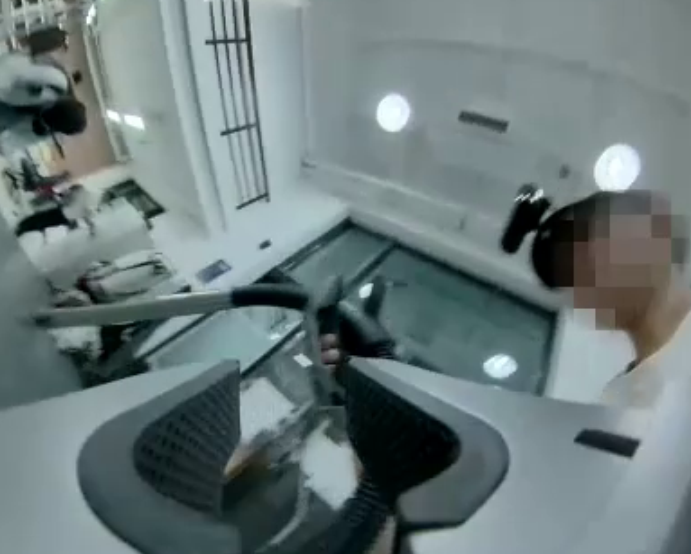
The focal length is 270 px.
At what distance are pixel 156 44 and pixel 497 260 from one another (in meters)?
5.425

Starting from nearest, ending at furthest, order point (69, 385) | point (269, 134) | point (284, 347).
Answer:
point (69, 385)
point (284, 347)
point (269, 134)

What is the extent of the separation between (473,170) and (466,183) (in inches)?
9.38

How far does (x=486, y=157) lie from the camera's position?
3.638m

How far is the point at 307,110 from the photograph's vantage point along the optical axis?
14.625ft

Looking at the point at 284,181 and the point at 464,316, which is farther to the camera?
the point at 284,181

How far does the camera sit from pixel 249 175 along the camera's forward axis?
414.3cm

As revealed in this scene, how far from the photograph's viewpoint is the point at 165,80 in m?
2.371

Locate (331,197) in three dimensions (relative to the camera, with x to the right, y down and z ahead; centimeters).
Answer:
(-24.3, -145.4, 488.6)

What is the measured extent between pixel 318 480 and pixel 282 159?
4.692 m

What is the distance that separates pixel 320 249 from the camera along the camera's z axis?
4.518 m

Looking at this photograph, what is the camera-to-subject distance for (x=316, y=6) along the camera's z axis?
125.09 inches

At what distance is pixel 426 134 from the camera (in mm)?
3981

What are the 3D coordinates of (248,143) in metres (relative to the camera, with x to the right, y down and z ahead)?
(-1.505, -2.100, 3.785)

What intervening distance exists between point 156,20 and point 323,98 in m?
3.155

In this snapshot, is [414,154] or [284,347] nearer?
[284,347]

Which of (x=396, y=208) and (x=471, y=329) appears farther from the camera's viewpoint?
(x=396, y=208)

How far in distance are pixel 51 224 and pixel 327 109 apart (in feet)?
16.306

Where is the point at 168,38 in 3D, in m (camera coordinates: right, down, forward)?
(-1.907, -2.643, 1.931)

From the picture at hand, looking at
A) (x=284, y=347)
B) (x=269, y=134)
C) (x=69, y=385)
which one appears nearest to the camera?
(x=69, y=385)

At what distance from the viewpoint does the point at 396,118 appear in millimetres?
3727

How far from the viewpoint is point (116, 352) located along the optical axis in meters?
2.181

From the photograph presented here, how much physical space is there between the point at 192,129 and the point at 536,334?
17.258ft
